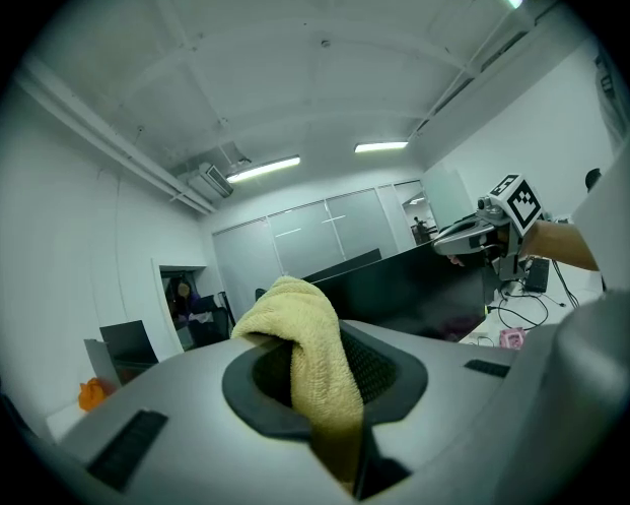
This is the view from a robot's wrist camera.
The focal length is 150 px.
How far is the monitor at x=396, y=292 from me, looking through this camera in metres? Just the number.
0.36
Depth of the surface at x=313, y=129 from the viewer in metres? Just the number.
2.43
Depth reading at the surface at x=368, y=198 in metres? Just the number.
3.02
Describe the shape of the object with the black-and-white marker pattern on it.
It is shaped like a cube, with flat square faces.
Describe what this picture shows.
A fisheye view of a white-walled office shows a yellow cloth draped in front of the camera, with dark screens on desks and a person's arm at the right beside a handheld device bearing a marker cube.
